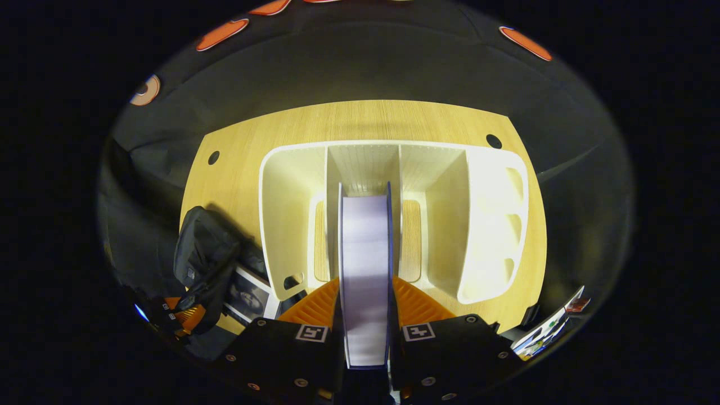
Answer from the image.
### Could you check which is nearer to the camera, the book at [364, 252] or the surface at [270, 147]?
The book at [364, 252].

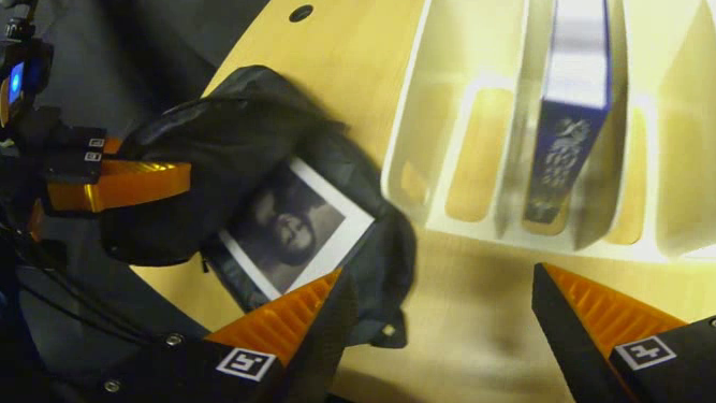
### Could you check which is nearer to the camera, the surface at [212, 272] or the schoolbag at [244, 144]?
The schoolbag at [244, 144].

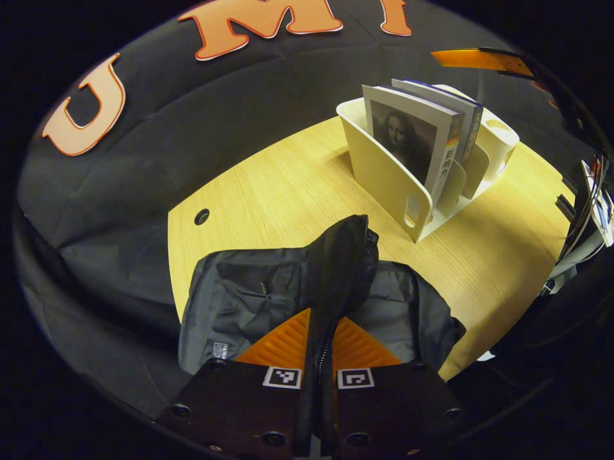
### Could you check which is nearer to the camera, the portrait cover at [407, 137] or the surface at [434, 211]?
The portrait cover at [407, 137].

